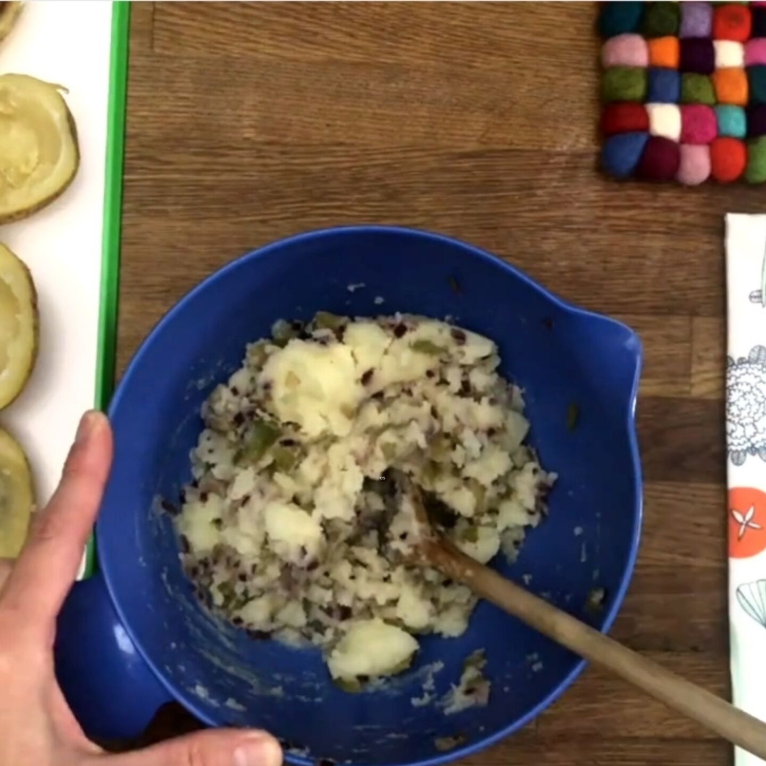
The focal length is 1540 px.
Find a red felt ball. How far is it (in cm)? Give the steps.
Pixel: (624, 118)
Endpoints: (601, 120), (648, 116)
Apparent size = sqrt((648 - 601)^2 + (120 - 116)^2) = 47 px
Physical size: about 2.4 cm
Distance = focal length * physical size / apparent size = 1540 * 2.4 / 47 = 78.6 cm
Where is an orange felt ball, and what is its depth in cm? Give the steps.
Pixel: (727, 158)
Endpoints: (726, 182), (727, 137)
Apparent size = sqrt((727 - 726)^2 + (182 - 137)^2) = 45 px
Physical size: about 2.3 cm
Distance = focal length * physical size / apparent size = 1540 * 2.3 / 45 = 78.7 cm
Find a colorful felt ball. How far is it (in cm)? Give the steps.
Pixel: (623, 153)
Endpoints: (606, 172), (641, 133)
Apparent size = sqrt((641 - 606)^2 + (172 - 133)^2) = 52 px
Physical size: about 2.6 cm
Distance = focal length * physical size / apparent size = 1540 * 2.6 / 52 = 77.0 cm
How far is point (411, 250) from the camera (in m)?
0.721
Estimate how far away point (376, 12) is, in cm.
80.6
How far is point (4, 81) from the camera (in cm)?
78.8
